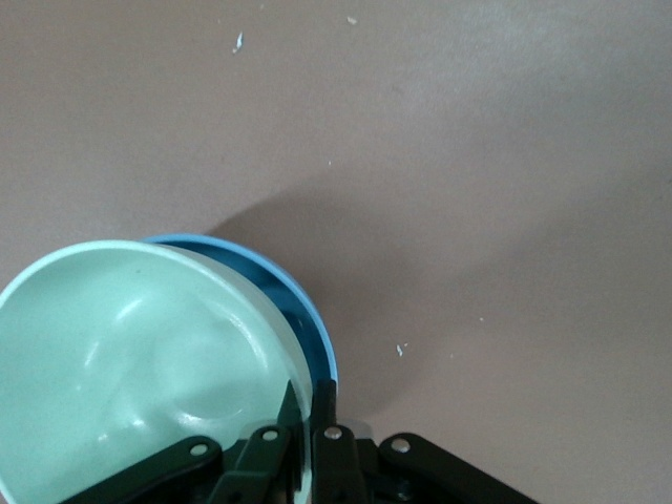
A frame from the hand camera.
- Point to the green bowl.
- (138, 368)
